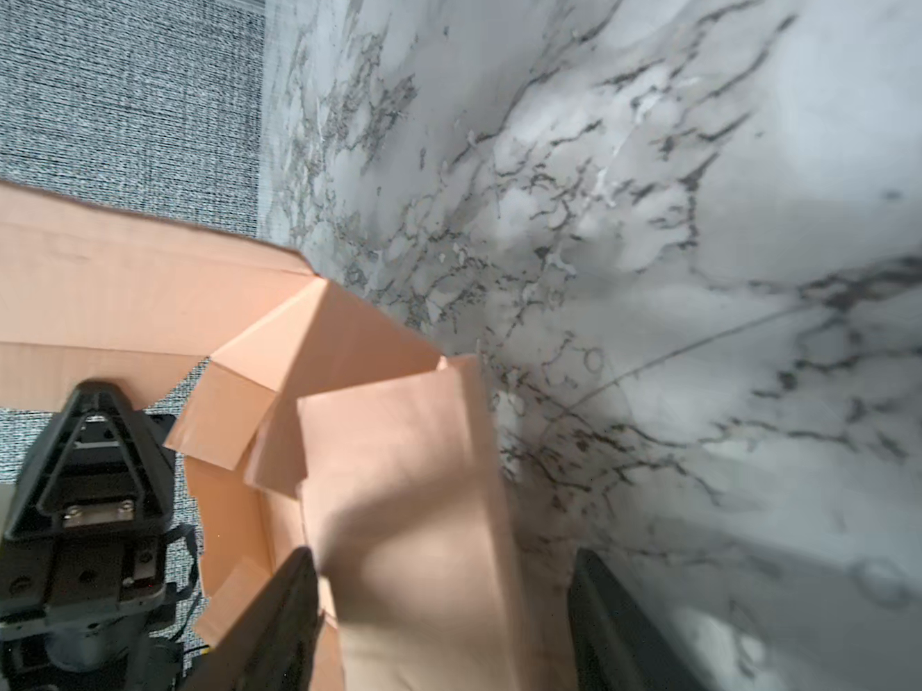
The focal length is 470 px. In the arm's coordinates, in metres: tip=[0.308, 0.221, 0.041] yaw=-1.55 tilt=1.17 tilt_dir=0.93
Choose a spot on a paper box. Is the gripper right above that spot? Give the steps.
Paper box: at (3, 294)
Where the gripper would land: (450, 581)
Gap right in the image ≈ -0.095 m
Gap up in the image ≈ 0.060 m
Image right, in the arm's axes = (cos(yaw), sin(yaw)) = (cos(-1.55), sin(-1.55)) = (0.021, -1.000)
Image up, in the arm's axes = (-sin(yaw), cos(yaw)) = (1.000, 0.021)
Move = gap right · image right + gap up · image up = -0.095 · (0.021, -1.000) + 0.060 · (1.000, 0.021) = (0.058, 0.096) m
New position = tip + move = (0.308, 0.221) + (0.058, 0.096) = (0.366, 0.317) m
Distance to move = √(0.058² + 0.096²) = 0.112 m
Lined up (within 0.02 m)? 0.112 ≥ 0.02, so no
